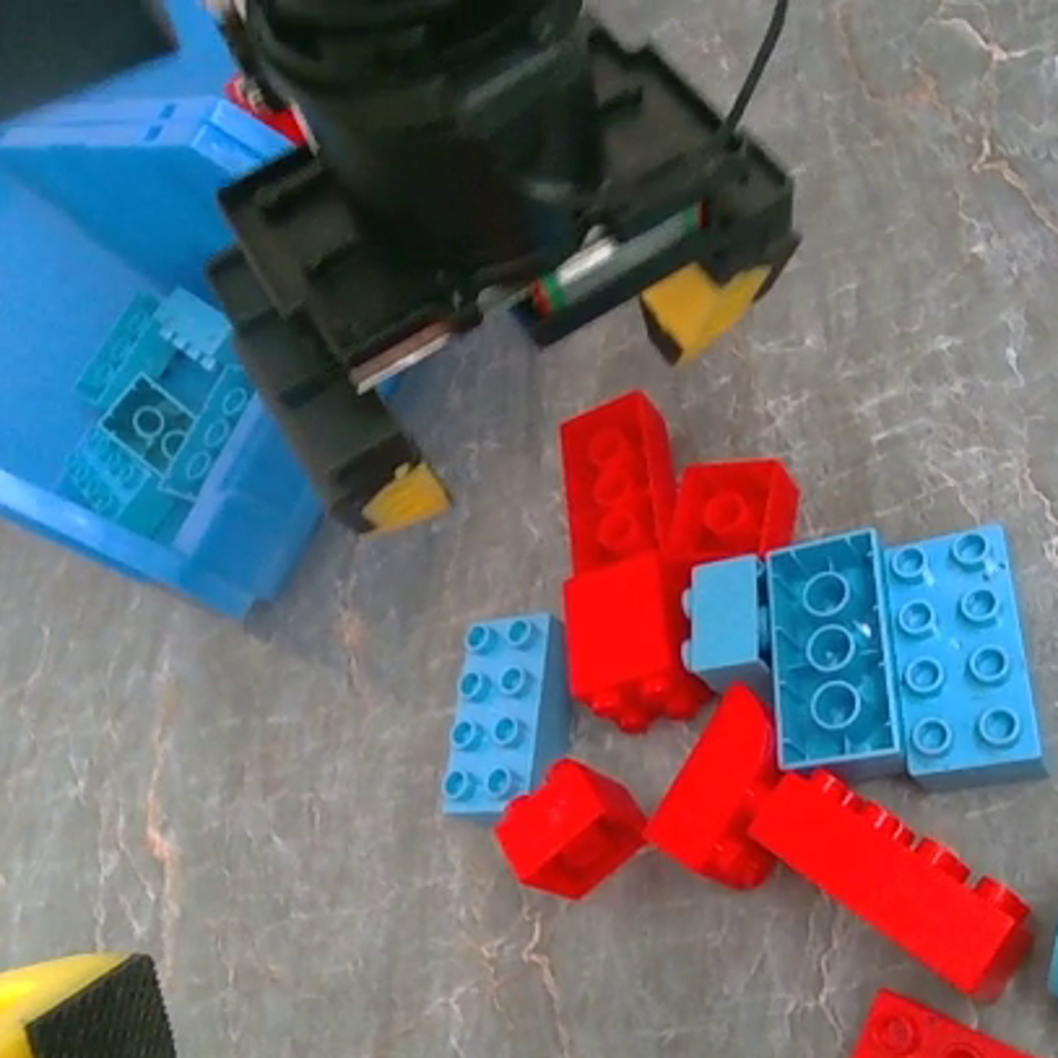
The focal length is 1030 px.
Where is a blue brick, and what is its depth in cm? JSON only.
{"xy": [835, 716], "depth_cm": 27.1}
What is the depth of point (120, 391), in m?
0.498
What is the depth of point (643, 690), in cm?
28.8
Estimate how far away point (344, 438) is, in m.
0.227
